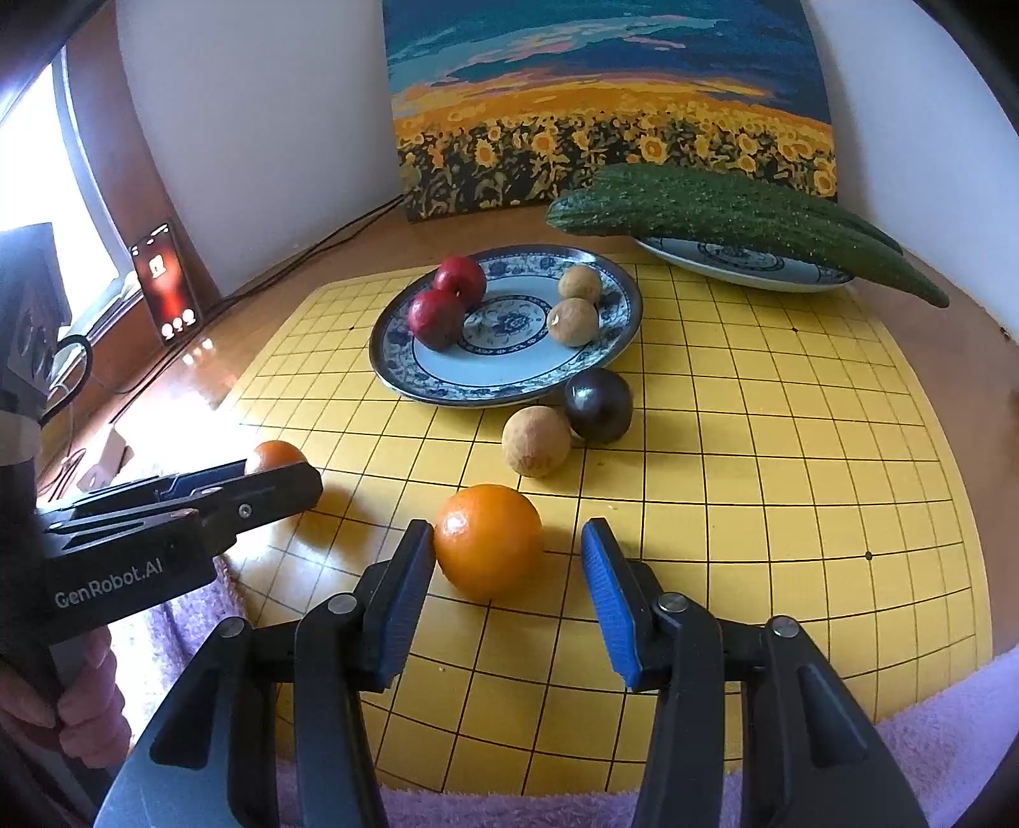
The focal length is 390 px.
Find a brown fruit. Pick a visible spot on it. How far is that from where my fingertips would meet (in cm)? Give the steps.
Where the fingertips would meet: pixel (514, 533), depth ≈ 12.9 cm
Brown fruit: pixel (537, 440), depth ≈ 13.5 cm
Ahead = object depth - fingertip depth = 13.5 - 12.9 = 0.6 cm
Right of the fingertips ≈ 0.8 cm
Down from the fingertips ≈ -3.1 cm
Total distance = sqrt(ahead^2 + right^2 + down^2) = sqrt(0.6^2 + 0.8^2 + (-3.1)^2) = 3.3 cm
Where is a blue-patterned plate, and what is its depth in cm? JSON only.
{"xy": [440, 376], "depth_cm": 19.1}
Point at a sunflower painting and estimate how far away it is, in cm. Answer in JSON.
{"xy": [611, 107], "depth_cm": 28.5}
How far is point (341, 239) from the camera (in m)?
0.426
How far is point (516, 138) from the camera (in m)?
0.324
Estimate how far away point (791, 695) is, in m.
0.043
